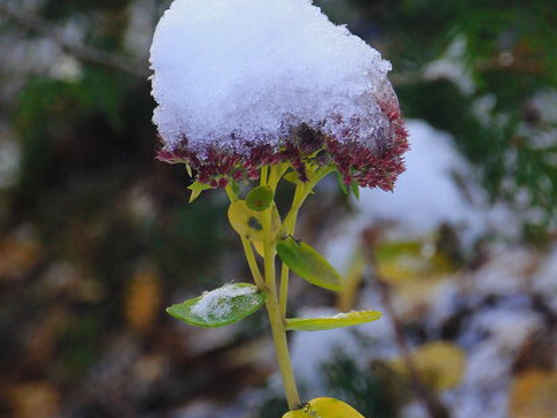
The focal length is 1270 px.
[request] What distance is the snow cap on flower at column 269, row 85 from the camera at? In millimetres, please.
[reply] 462 mm
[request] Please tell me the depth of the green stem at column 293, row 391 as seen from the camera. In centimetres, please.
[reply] 48.3 cm
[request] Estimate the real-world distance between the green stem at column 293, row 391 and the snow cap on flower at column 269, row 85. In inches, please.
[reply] 4.6 in
